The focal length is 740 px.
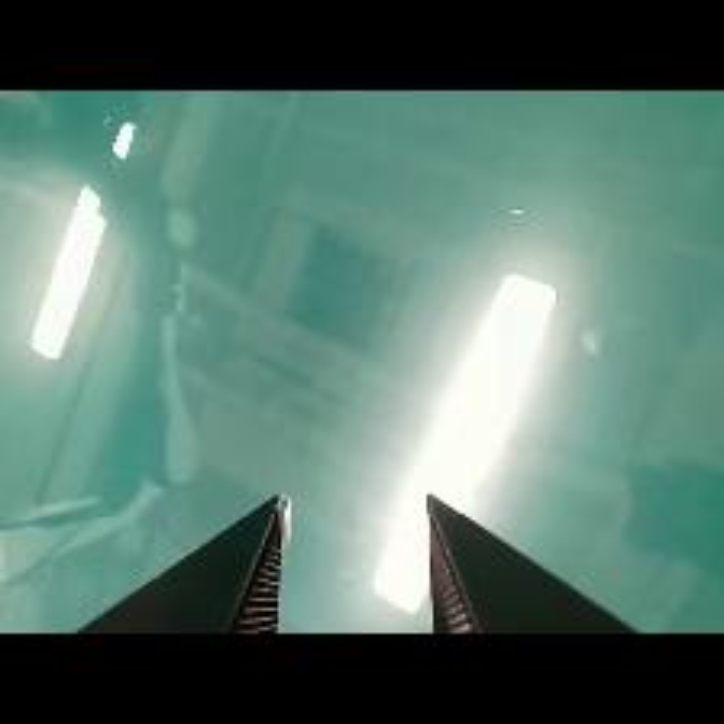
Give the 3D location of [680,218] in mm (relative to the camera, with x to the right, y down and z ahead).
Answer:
(145, -73, 295)

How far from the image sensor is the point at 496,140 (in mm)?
330

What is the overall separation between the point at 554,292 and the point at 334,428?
0.124 m

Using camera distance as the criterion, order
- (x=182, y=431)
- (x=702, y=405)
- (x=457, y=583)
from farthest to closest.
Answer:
(x=182, y=431) → (x=702, y=405) → (x=457, y=583)

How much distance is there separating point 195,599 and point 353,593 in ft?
0.862

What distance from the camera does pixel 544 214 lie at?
323 millimetres

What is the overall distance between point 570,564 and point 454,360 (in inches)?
4.05

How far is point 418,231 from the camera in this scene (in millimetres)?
352

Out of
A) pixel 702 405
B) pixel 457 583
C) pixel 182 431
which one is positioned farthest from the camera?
pixel 182 431

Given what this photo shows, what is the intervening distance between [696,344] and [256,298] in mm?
210

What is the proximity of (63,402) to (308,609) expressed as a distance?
0.654 ft

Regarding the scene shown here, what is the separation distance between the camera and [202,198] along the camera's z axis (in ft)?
1.330

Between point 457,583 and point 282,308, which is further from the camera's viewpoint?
point 282,308

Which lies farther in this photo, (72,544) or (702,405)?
(72,544)

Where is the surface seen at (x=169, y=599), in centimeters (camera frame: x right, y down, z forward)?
(-2.3, 3.1, 11.6)

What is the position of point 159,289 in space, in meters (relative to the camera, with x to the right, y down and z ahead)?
(-0.087, -0.064, 0.419)

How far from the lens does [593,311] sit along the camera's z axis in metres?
0.314

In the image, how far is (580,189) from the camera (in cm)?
31.5

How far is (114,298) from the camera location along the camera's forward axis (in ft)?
1.424

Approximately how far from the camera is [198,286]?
0.408 m

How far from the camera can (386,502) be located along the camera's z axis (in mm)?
360

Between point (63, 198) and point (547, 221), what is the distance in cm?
29.1
